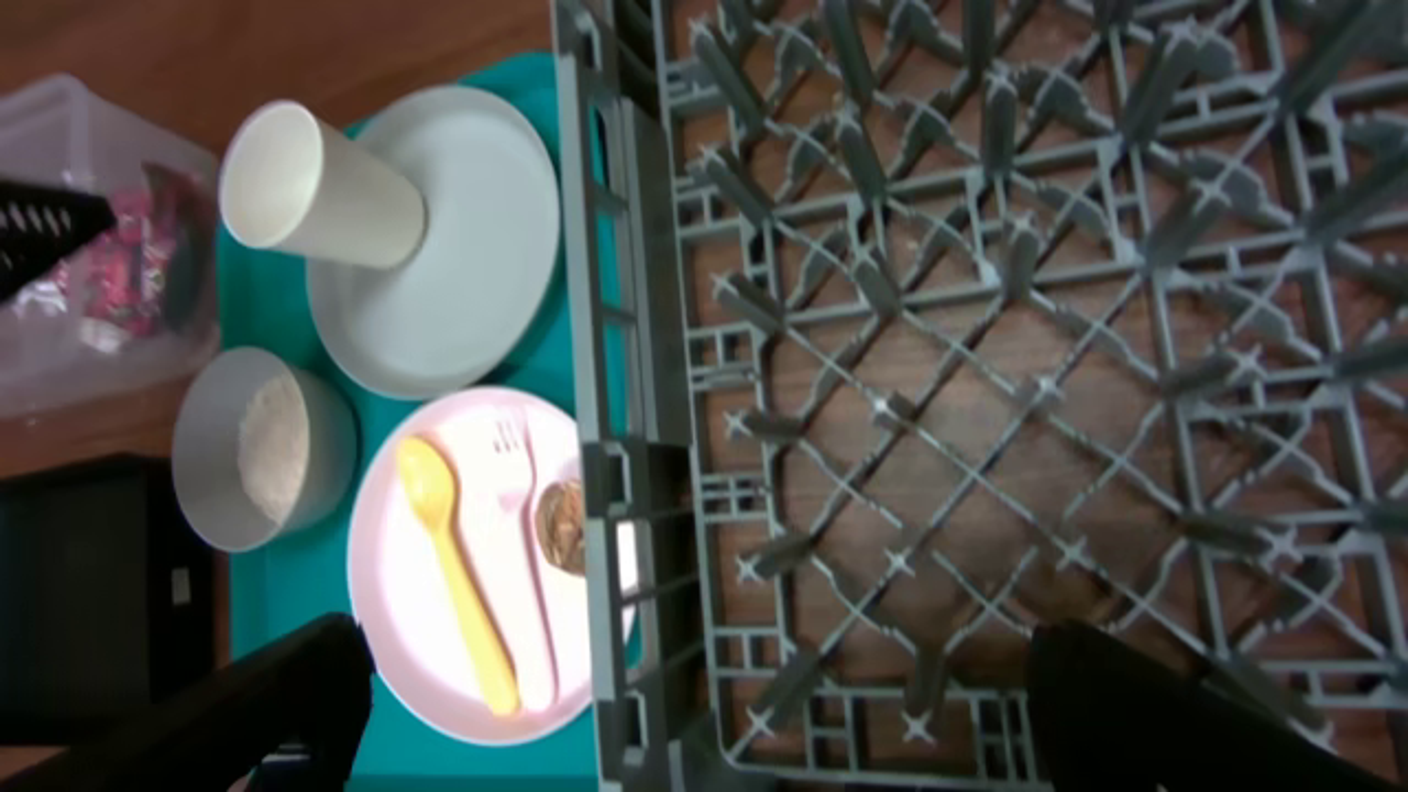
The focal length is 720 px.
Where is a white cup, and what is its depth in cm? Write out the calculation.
Pixel: (320, 201)
Endpoints: (284, 251), (357, 146)
Size in pixels = √((357 − 284)² + (251 − 146)²) = 128 px
True size ≈ 6.6 cm
Distance = focal length × true size / size in pixels = 720 × 6.6 / 128 = 37.1 cm
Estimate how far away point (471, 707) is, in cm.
39.0
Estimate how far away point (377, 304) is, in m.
0.446
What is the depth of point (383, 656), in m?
0.403
